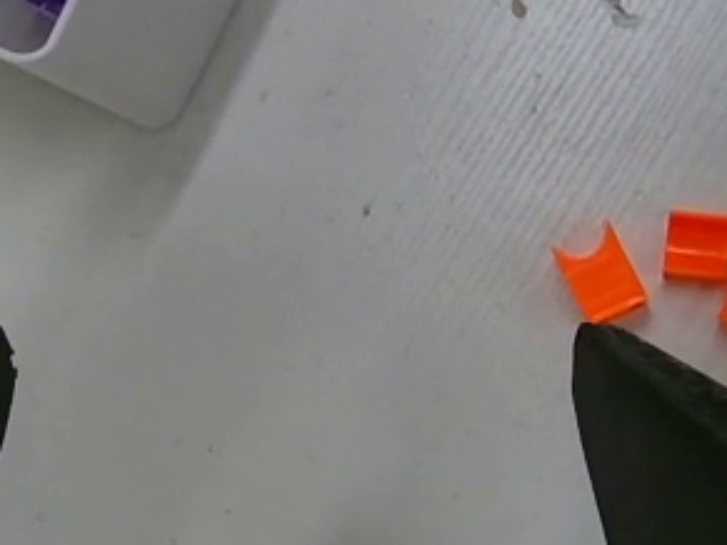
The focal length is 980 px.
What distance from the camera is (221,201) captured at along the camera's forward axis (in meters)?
0.290

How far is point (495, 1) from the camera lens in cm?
27.4

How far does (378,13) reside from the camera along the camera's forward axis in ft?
0.929

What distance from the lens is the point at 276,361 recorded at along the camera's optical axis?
0.913ft

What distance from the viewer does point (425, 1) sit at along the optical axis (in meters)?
0.280

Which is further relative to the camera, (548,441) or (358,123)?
(358,123)

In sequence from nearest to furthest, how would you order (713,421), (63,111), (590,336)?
(713,421), (590,336), (63,111)

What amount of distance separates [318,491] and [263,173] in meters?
0.092

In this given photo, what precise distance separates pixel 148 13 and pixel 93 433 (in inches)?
4.90

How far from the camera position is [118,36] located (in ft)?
0.828

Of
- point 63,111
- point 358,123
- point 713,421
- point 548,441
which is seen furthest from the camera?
point 63,111

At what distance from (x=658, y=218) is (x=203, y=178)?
0.427 feet

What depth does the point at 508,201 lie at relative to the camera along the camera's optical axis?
266mm

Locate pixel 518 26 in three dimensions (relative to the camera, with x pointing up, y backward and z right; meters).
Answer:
(0.068, -0.271, 0.043)

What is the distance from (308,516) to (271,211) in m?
0.087

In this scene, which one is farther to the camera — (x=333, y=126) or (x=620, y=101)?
(x=333, y=126)

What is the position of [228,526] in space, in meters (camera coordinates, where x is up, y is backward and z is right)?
(-0.071, -0.276, -0.038)

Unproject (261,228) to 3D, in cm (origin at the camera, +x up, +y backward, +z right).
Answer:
(1.3, -28.5, -3.0)

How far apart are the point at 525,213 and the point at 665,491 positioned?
0.156 m

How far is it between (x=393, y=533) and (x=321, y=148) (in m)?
0.109

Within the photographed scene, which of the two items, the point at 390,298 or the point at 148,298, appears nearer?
the point at 390,298

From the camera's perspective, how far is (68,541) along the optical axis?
28.9 cm

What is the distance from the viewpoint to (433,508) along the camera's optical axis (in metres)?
0.261
